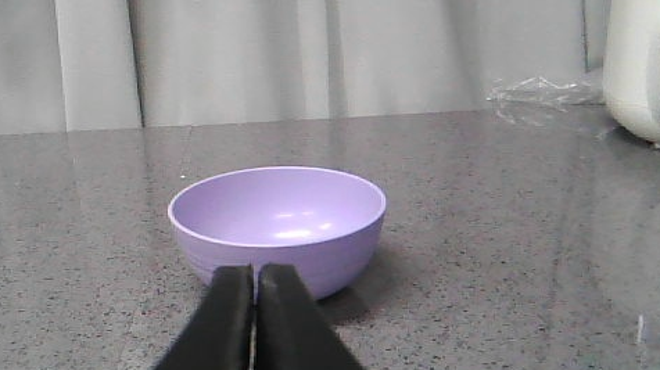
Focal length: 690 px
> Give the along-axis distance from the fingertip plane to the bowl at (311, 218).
319 mm.
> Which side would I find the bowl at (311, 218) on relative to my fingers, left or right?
Right.
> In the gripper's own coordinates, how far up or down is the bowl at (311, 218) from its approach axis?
Down: 145 mm.
